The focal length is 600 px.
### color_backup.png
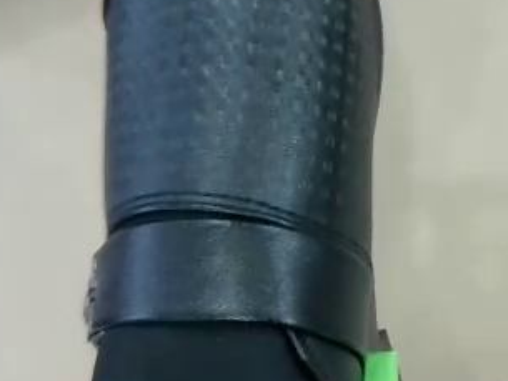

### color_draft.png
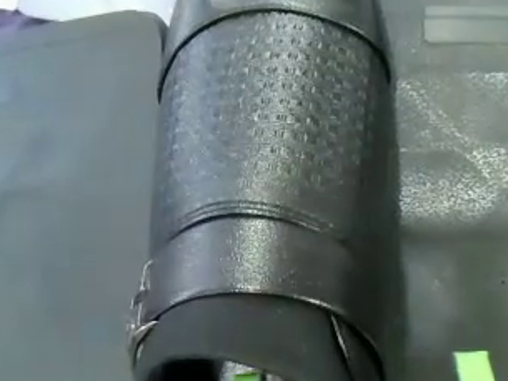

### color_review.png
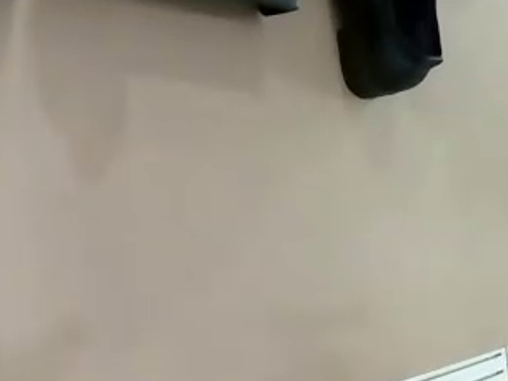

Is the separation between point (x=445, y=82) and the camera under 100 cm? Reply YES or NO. YES
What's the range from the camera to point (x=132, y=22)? 50.3 cm
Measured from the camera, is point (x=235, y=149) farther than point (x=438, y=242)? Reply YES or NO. NO
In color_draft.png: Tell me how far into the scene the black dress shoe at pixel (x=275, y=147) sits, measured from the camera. 16.2 cm
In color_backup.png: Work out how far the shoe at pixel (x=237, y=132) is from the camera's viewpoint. 12.6 cm
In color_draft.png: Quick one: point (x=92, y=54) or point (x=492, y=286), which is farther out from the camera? Point (x=92, y=54)
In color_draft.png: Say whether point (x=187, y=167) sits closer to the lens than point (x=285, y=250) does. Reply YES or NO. NO
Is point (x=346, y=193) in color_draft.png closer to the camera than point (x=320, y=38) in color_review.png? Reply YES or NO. YES
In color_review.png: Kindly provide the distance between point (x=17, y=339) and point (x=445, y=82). 57.4 cm
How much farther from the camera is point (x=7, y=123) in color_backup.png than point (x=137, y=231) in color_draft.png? 17.5 cm
